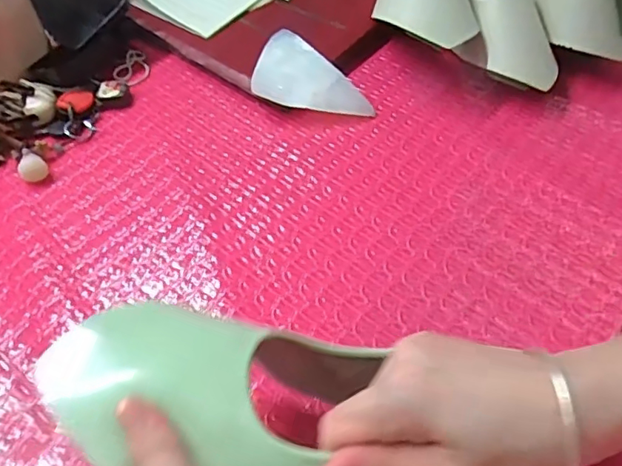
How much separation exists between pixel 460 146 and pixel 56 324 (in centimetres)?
34.1

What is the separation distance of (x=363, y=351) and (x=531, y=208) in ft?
0.68

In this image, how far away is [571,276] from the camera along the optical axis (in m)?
0.38

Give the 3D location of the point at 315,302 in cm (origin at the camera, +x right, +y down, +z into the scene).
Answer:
(0.3, 4.8, 37.9)

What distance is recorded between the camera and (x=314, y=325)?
36.7 cm

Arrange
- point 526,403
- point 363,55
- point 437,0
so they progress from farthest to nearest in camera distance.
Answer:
point 363,55 > point 437,0 > point 526,403

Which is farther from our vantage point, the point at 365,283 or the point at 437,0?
the point at 437,0

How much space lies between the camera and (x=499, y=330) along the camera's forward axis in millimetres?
359

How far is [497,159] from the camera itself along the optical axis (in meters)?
0.46

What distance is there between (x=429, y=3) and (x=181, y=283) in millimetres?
312

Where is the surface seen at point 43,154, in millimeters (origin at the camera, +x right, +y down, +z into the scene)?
(-230, -67, 474)

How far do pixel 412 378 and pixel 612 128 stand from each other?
1.227ft

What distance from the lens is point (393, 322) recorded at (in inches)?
14.45

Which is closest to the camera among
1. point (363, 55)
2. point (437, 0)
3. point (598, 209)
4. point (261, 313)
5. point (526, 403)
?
point (526, 403)

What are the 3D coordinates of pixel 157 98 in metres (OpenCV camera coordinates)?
(-0.147, -0.128, 0.526)

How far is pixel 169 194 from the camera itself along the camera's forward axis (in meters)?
0.45

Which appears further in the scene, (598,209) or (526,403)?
(598,209)

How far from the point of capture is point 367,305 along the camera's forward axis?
0.38m

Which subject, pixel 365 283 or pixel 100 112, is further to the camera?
pixel 100 112

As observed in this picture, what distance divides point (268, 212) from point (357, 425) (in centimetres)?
24.2

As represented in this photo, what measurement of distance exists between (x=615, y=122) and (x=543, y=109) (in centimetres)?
6.1

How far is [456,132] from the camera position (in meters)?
0.47

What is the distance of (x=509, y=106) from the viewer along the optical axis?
1.615 feet
